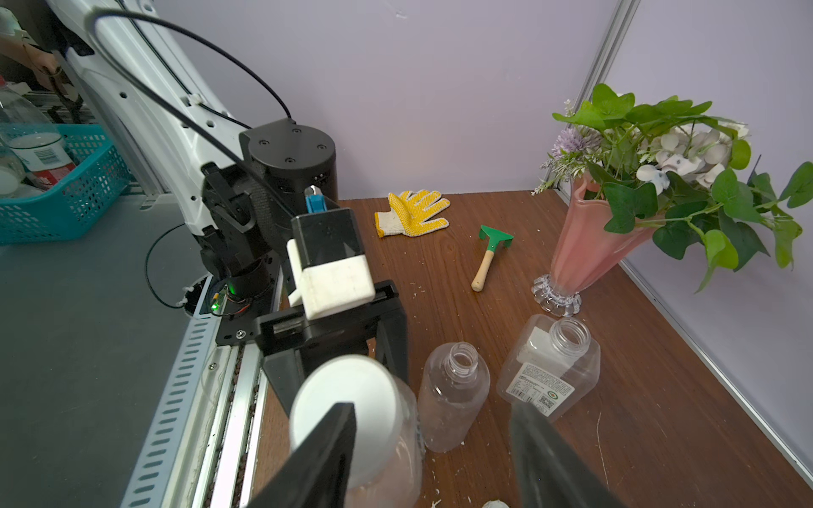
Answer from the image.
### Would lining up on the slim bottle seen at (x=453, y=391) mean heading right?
Yep.

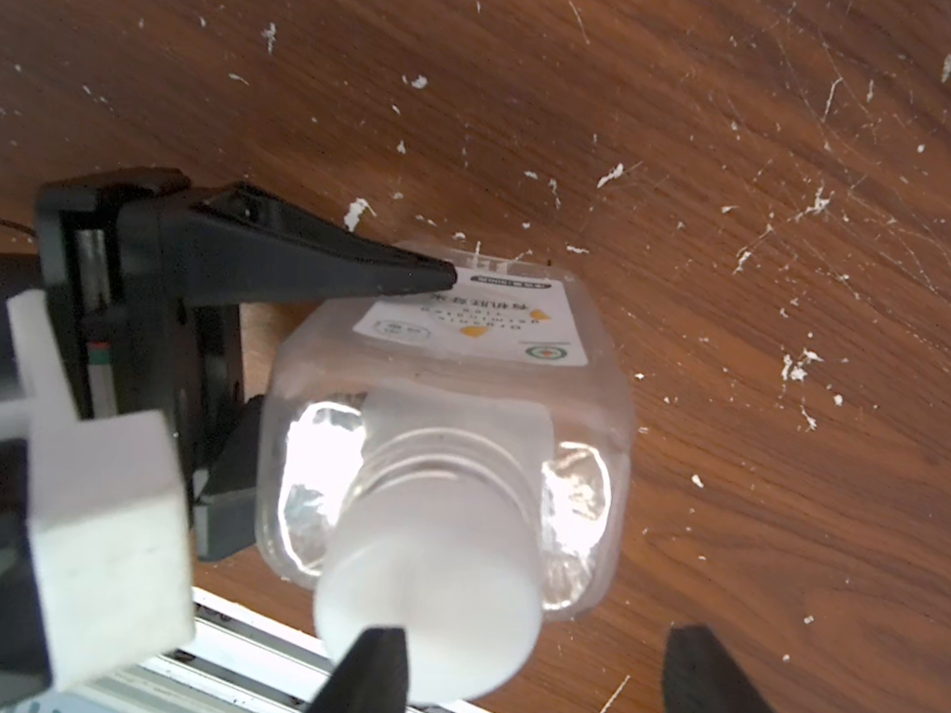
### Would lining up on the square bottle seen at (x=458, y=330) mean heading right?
Nope.

